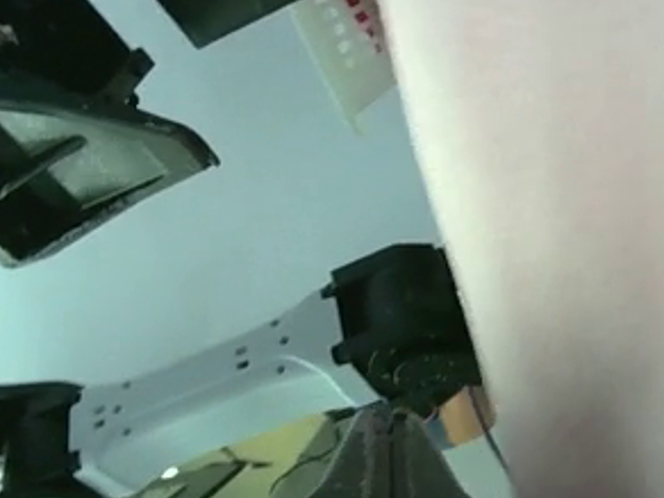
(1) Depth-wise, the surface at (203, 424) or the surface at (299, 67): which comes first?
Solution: The surface at (203, 424)
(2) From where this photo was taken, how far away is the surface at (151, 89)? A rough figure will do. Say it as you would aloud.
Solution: Seven hundred ninety-five millimetres
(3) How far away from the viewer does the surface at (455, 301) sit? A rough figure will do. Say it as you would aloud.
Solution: Five hundred fourteen millimetres
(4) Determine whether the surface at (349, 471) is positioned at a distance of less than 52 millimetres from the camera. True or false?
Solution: False
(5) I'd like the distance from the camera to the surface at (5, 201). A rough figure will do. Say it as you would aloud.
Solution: Two hundred eighty-three millimetres
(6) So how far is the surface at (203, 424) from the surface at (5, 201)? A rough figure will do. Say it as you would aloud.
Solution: Three hundred three millimetres
